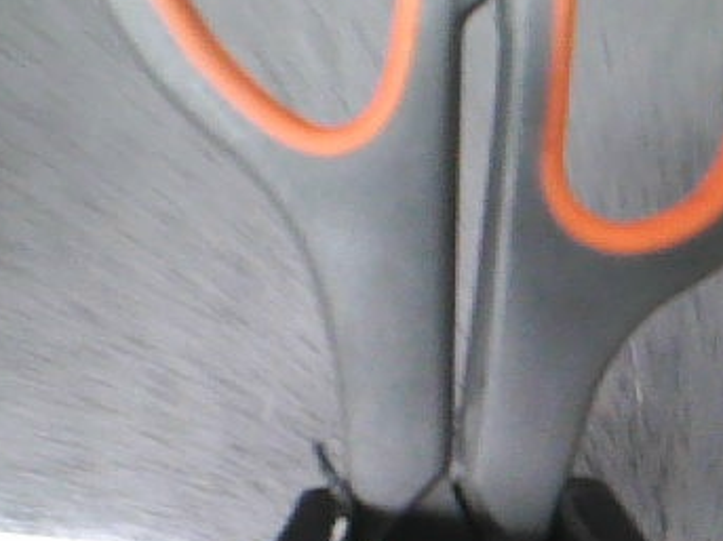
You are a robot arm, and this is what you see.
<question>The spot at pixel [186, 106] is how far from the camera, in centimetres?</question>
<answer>Roughly 9 cm.</answer>
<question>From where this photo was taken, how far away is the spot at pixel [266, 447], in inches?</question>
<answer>Close to 11 in.</answer>
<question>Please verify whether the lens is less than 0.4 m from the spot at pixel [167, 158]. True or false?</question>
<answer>true</answer>
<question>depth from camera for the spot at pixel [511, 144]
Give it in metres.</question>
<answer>0.09 m, roughly.</answer>
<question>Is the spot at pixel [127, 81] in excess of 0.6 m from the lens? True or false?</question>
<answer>false</answer>
